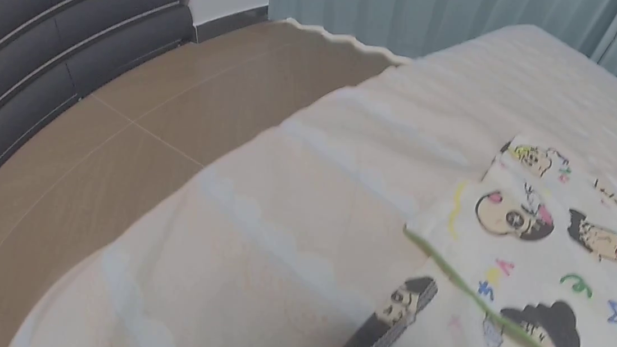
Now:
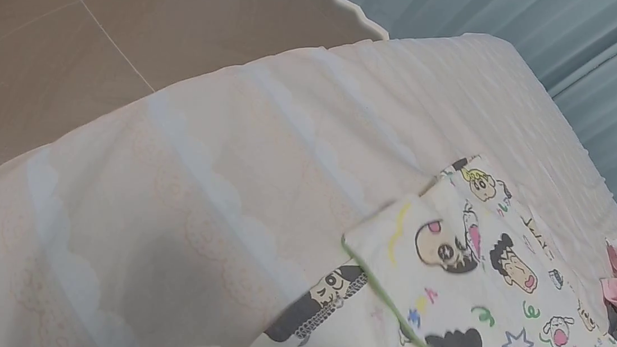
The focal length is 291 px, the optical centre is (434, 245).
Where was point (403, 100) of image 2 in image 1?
[438, 109]
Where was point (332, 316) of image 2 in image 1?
[405, 334]
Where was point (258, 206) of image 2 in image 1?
[313, 241]
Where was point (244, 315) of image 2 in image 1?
[311, 346]
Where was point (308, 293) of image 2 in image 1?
[374, 314]
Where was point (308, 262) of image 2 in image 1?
[370, 282]
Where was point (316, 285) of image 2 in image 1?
[382, 305]
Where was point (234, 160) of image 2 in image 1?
[282, 206]
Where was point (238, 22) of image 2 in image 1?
[281, 98]
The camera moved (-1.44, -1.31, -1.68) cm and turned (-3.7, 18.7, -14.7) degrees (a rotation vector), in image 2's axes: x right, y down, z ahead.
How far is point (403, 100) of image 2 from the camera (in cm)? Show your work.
In image 1: (438, 109)
Lens distortion: too large to triangulate
Depth by eye ~ 27.7 cm
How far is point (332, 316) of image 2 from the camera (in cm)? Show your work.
In image 1: (405, 334)
Lens distortion: small
Without the rotation = (405, 334) rotated by (3.7, -18.7, 14.7) degrees = (282, 298)
Shift in x = 282 - 332 = -50 px
Pixels from centre = 282 - 434 = -152 px
Depth = (focal length * move right - pixels from centre * move ahead) / shift = (291 * (-1.44) - (-152) * (-1.68)) / (-50) = (-419.04 - 255.36) / (-50) = -674.4 / (-50) = 13.5 cm
